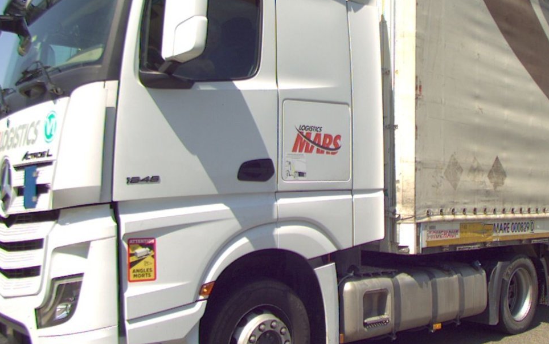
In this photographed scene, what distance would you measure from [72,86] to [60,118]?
26cm

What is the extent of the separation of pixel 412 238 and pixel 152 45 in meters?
2.79

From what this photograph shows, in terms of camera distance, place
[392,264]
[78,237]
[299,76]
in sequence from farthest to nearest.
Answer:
[392,264], [299,76], [78,237]

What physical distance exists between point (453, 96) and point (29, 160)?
369 cm

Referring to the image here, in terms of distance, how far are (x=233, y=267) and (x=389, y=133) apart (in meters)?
1.77

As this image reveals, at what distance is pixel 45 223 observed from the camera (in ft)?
13.1

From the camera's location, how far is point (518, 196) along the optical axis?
613cm

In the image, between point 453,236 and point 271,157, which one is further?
point 453,236

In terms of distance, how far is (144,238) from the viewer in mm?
3479

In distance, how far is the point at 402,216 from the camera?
5.02 meters

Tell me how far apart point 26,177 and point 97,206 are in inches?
39.2

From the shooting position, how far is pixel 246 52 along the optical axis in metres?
4.34

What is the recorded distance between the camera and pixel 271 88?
4055mm

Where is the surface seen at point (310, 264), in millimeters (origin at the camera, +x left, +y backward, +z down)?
(-300, -4695, 743)

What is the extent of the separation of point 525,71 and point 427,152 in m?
2.15

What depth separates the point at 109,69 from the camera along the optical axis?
3516 millimetres

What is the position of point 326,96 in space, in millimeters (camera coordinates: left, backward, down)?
(-408, -4398, -559)

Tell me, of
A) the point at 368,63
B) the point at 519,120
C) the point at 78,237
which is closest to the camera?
the point at 78,237

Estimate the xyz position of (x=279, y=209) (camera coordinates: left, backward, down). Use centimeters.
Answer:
(-4, -404, 26)

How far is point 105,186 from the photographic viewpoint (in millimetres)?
3380

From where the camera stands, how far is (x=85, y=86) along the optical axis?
11.9 ft

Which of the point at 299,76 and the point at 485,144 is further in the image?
the point at 485,144
